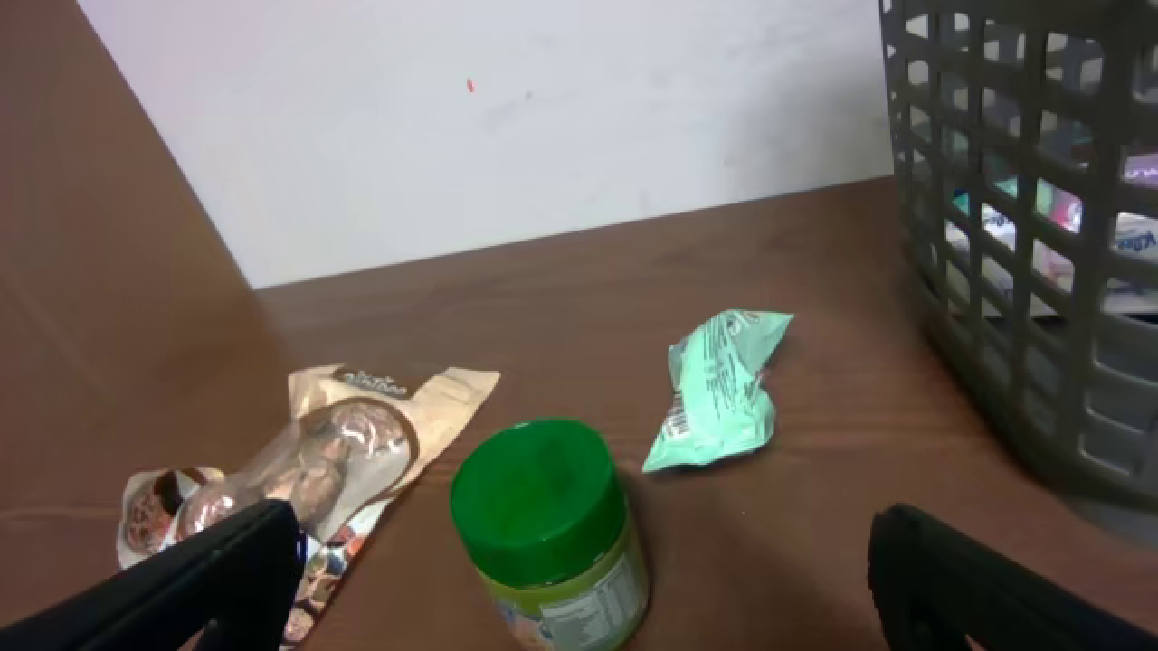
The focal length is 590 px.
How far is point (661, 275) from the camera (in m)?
0.51
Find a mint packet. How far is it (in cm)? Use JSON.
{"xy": [717, 422], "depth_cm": 29.3}
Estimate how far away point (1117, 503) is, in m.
0.23
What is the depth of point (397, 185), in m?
0.63
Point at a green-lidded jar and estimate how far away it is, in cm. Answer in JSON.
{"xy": [540, 512], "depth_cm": 21.4}
